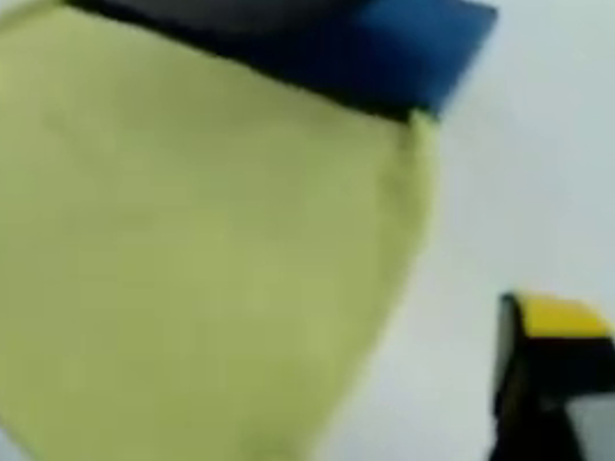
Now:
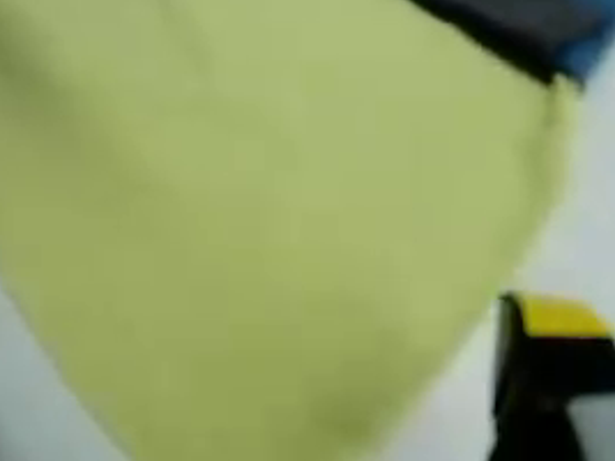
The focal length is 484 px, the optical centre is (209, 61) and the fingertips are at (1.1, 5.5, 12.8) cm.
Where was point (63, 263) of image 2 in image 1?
[4, 354]
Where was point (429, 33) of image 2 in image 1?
[286, 102]
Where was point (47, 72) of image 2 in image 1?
out of view
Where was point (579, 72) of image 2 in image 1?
[435, 104]
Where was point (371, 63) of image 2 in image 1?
[236, 140]
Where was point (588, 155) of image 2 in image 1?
[451, 182]
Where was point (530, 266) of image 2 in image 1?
[410, 294]
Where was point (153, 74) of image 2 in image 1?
[51, 185]
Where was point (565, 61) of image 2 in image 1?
[420, 96]
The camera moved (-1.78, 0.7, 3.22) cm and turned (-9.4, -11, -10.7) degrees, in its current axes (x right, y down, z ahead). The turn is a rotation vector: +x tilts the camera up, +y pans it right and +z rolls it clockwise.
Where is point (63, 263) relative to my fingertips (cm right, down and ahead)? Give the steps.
Match in image 1: (4, 354)
Lens distortion: too large to triangulate
Estimated depth ≈ 16.2 cm
Right of the camera ≈ -5.4 cm
Down from the camera ≈ 7.5 cm
Offset = (right, down, depth) - fingertips = (-5.4, 7.5, 16.2) - (1.1, 5.5, 12.8) = (-6.5, 2.0, 3.4) cm
Between the fingers? no
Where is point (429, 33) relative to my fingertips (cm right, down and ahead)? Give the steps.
Match in image 1: (286, 102)
Lens distortion: too large to triangulate
Estimated depth ≈ 23.0 cm
Right of the camera ≈ 11.3 cm
Down from the camera ≈ -1.4 cm
Offset = (right, down, depth) - fingertips = (11.3, -1.4, 23.0) - (1.1, 5.5, 12.8) = (10.2, -6.9, 10.2) cm
Between the fingers? no
